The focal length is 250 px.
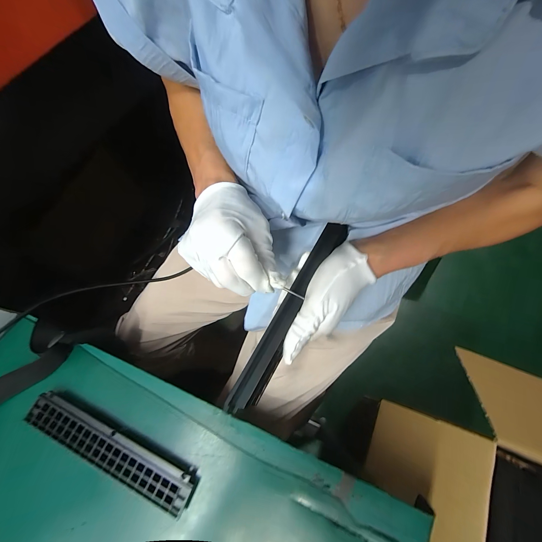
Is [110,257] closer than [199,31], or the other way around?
[199,31]

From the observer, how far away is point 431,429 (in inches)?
16.13

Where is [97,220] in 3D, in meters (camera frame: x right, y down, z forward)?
(-0.575, -0.168, 0.840)

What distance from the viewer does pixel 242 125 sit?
189mm

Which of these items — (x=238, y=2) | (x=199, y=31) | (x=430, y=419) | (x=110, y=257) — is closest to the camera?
(x=238, y=2)

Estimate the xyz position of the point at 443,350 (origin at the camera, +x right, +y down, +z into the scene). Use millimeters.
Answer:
(636, 291, 930)

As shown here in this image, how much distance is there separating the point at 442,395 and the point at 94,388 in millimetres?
1021

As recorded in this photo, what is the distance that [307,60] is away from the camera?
133 millimetres

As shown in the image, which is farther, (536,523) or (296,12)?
(536,523)

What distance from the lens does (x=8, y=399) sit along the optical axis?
1.068 feet

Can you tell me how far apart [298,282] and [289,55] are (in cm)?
16.9

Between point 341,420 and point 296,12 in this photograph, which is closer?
point 296,12

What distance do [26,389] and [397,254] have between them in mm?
482

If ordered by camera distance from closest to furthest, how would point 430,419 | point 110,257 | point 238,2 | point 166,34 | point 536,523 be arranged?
point 238,2, point 166,34, point 536,523, point 430,419, point 110,257

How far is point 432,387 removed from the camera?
0.901 m

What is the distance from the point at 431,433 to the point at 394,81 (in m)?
0.496

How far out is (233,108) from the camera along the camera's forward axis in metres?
0.183

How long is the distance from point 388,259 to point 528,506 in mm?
373

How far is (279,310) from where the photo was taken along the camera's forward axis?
0.776ft

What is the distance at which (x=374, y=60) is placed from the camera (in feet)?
0.376

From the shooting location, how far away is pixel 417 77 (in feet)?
0.385

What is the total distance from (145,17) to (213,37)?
0.359 feet

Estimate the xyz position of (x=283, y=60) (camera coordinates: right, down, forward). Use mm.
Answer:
(6, -110, 131)
